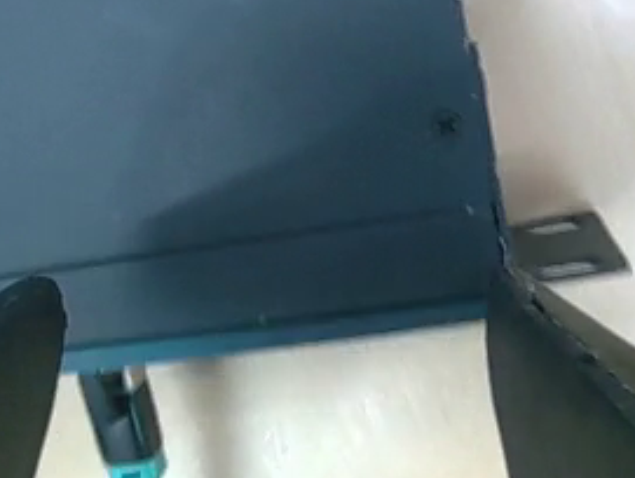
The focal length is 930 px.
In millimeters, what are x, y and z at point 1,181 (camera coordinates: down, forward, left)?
(-11, 172, 59)

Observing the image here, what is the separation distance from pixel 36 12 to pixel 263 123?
4.6cm

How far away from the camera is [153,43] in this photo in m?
0.161

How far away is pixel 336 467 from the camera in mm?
219

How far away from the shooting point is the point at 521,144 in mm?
196

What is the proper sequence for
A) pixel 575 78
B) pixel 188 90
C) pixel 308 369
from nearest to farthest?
pixel 188 90, pixel 575 78, pixel 308 369

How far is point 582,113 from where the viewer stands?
19.3 centimetres

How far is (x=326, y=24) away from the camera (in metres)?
0.156

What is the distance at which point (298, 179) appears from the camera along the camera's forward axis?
0.534ft

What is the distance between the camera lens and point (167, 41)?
0.161 meters

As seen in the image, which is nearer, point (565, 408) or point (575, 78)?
point (565, 408)

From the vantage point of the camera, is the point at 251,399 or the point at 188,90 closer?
the point at 188,90

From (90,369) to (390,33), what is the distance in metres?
0.085

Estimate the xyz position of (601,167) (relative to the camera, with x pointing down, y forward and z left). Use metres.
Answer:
(-0.015, 0.195, -0.060)

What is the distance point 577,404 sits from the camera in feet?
0.338

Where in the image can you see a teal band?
(134, 474)

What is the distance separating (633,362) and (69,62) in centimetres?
11.0

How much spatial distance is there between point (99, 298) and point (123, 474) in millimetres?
44
